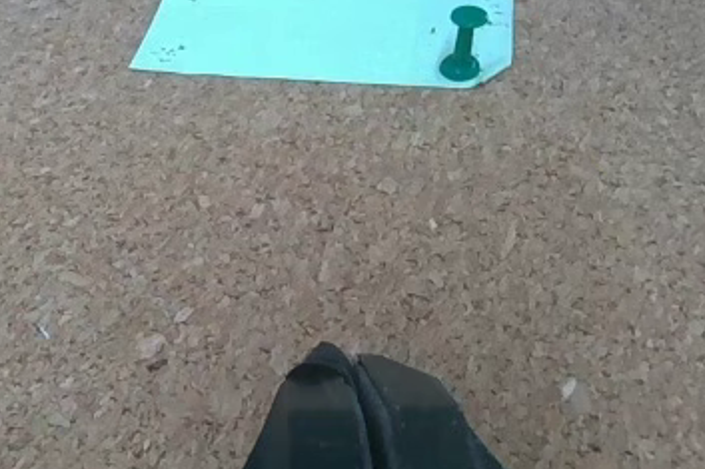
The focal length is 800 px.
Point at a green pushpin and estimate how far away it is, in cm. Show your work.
Location: (462, 44)
Edges: (458, 80), (469, 7)
Size in the image = √((469 - 458)² + (80 - 7)²) = 74 px
Real size ≈ 1.4 cm
Depth = focal length × real size / size in the image = 800 × 1.4 / 74 = 15.1 cm
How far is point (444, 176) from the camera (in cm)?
13.7
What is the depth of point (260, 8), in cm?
17.5
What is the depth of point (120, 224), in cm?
13.5
